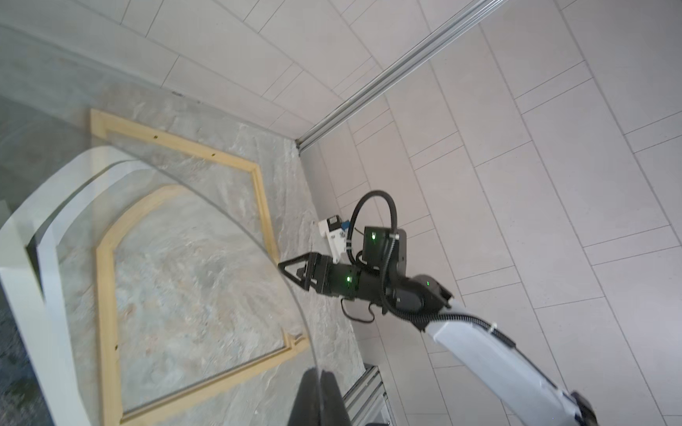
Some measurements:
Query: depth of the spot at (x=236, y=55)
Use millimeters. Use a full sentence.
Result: Measured from the camera, the spot at (x=236, y=55) is 565 mm away.
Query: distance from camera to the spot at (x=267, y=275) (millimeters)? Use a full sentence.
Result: The camera is separated from the spot at (x=267, y=275) by 570 mm.
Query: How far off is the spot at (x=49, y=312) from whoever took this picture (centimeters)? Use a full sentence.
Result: In camera coordinates, the spot at (x=49, y=312) has a depth of 27 cm.
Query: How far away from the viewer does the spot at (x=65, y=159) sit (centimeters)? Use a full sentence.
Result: The camera is separated from the spot at (x=65, y=159) by 34 cm.
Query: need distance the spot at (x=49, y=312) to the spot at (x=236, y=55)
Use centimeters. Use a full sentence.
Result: The segment joining the spot at (x=49, y=312) and the spot at (x=236, y=55) has a length of 53 cm.
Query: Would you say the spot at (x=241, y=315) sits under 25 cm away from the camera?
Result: Nope.
